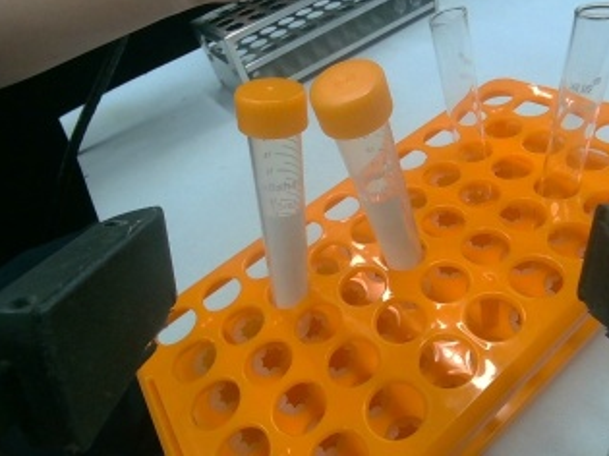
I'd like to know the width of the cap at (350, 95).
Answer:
Looks like 0.019 metres.
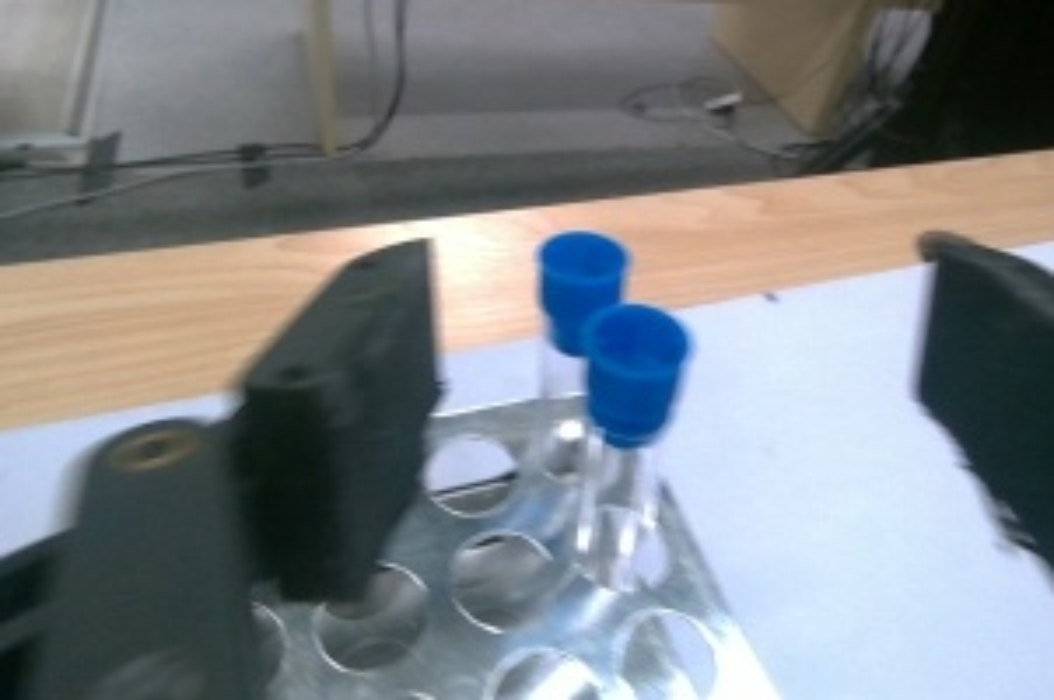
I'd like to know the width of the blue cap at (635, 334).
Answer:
Looks like 0.013 metres.
